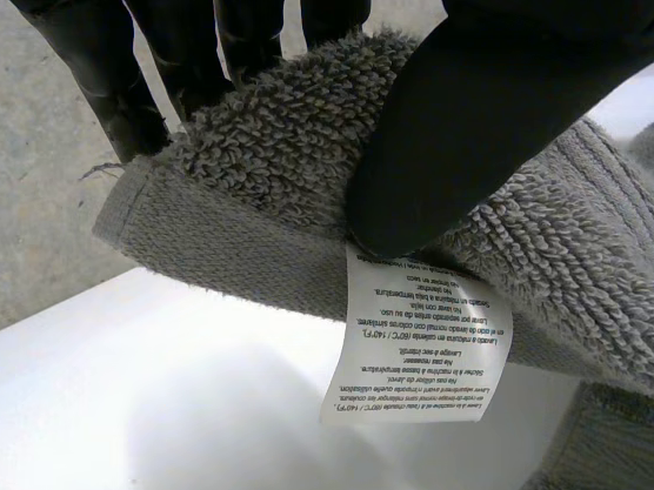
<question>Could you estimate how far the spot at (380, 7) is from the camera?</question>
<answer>About 0.689 m.</answer>
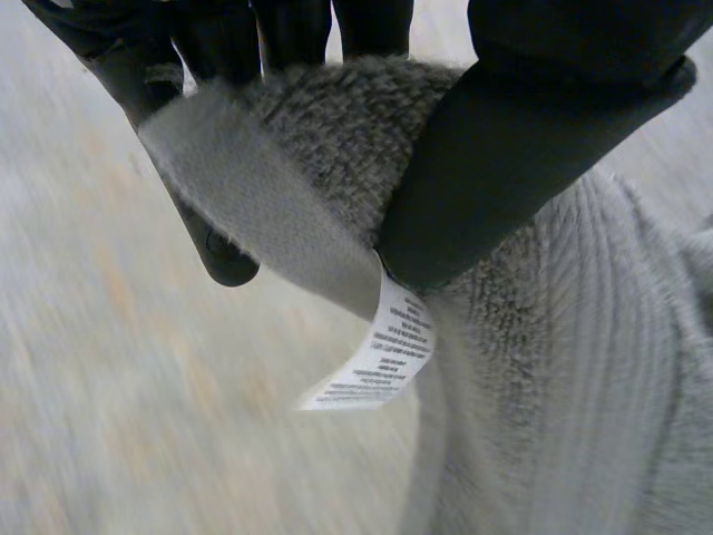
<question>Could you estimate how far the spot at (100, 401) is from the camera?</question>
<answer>About 0.488 m.</answer>
